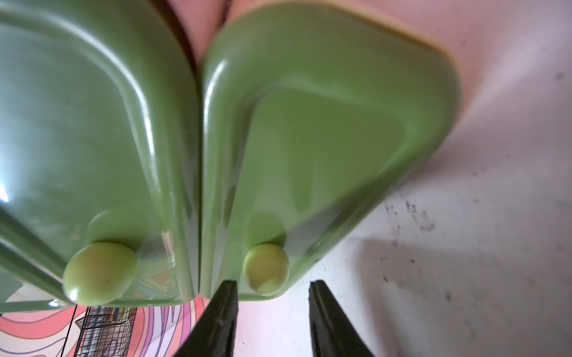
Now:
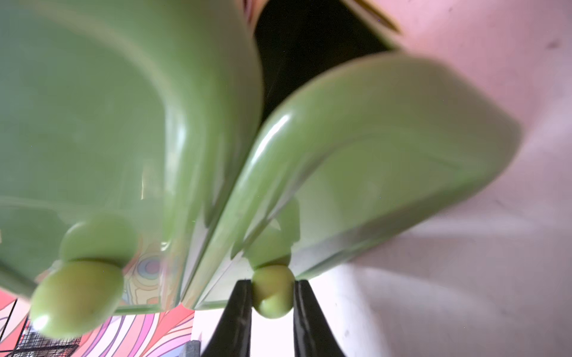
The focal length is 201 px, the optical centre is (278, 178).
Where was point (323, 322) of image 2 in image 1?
on the gripper
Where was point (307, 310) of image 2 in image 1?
on the gripper
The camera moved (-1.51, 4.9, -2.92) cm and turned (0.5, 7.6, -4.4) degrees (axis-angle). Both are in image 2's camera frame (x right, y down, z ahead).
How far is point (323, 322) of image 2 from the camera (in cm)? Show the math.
In image 1: it moves with the camera, so can't triangulate
Estimated depth ≈ 6.9 cm
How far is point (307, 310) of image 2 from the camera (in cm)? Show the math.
In image 1: it moves with the camera, so can't triangulate
Estimated depth ≈ 7.4 cm
